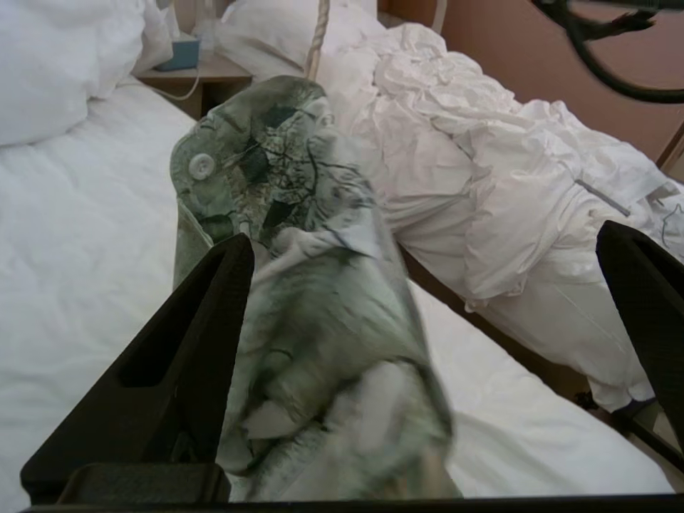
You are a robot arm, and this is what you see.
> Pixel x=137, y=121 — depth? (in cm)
roughly 98.2 centimeters
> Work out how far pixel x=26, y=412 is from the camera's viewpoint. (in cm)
roughly 46.0 centimeters
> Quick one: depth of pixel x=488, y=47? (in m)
roughly 2.286 meters
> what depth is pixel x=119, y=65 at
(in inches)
roughly 37.4 inches
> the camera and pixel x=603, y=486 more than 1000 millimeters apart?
no
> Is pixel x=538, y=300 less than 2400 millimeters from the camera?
yes
